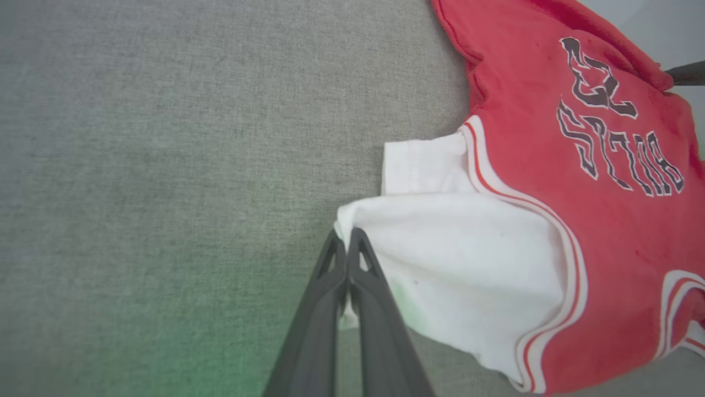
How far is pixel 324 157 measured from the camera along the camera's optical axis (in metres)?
0.131

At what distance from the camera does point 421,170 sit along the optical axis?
13.6cm

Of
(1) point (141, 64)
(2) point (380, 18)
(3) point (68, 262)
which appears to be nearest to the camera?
(3) point (68, 262)

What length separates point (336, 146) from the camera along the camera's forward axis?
0.135m

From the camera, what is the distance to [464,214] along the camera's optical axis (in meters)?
0.131

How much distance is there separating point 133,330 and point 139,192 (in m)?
0.050

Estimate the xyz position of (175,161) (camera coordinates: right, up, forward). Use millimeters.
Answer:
(-71, 12, 109)

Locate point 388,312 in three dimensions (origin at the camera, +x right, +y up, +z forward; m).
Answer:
(0.009, -0.030, 0.067)

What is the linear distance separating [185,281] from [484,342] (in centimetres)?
13.0

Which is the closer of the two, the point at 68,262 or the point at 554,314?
the point at 68,262

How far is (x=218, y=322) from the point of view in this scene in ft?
0.337

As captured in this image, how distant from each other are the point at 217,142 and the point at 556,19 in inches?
12.00

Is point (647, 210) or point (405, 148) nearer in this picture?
point (405, 148)

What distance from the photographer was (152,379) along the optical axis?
92 millimetres

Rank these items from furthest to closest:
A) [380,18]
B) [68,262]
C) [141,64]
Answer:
1. [380,18]
2. [141,64]
3. [68,262]

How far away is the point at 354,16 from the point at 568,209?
0.177 metres

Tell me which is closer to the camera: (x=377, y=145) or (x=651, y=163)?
(x=377, y=145)

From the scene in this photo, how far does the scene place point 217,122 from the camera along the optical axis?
0.119 m

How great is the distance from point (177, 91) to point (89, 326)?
0.318 feet

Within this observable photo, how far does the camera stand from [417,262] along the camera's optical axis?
4.65 inches

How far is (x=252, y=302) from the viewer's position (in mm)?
107

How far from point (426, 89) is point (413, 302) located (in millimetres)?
123

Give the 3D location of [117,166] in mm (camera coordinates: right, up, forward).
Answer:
(-91, 10, 102)
